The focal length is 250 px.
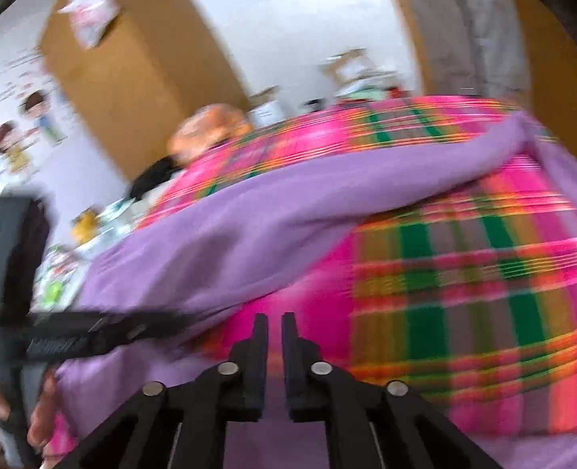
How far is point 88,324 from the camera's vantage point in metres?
0.091

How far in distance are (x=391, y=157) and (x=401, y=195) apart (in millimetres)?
78

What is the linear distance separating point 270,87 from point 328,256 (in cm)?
137.0

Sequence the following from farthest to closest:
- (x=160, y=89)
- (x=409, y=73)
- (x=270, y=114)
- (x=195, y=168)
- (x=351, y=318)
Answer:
1. (x=270, y=114)
2. (x=409, y=73)
3. (x=160, y=89)
4. (x=195, y=168)
5. (x=351, y=318)

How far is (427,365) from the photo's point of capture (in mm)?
107

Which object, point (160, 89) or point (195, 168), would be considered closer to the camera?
point (195, 168)

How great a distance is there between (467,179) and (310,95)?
1.263 m

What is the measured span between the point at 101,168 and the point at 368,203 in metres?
1.661

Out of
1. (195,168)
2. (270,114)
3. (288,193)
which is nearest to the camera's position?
(288,193)

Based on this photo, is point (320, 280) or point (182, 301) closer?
point (320, 280)

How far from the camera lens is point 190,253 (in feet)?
0.803

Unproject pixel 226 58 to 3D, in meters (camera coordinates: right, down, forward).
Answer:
(-0.328, -0.997, 1.083)

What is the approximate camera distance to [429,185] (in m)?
0.181

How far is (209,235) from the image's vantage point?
254mm

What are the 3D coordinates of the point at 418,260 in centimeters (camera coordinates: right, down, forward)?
(9.4, 1.7, 15.7)

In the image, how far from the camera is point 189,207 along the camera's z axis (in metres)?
0.333

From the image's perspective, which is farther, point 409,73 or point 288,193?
point 409,73

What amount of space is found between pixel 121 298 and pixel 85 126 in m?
1.546

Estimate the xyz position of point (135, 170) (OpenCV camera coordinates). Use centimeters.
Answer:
(-91.8, -40.9, 124.8)

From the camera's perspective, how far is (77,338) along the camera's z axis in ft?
0.260

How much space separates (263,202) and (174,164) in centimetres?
73.1

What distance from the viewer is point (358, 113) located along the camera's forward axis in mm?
390

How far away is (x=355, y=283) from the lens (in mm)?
166
